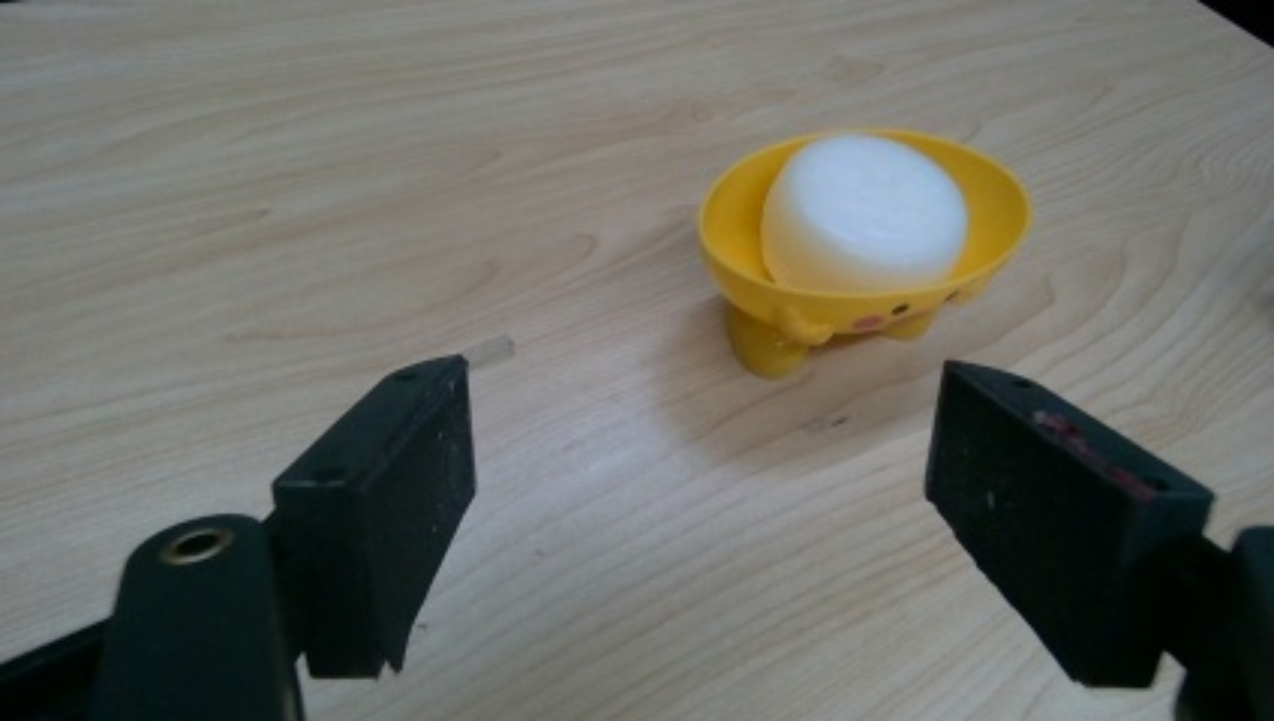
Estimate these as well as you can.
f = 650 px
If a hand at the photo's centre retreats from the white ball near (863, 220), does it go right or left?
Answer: Left.
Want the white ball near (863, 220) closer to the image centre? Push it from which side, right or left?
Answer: Right.
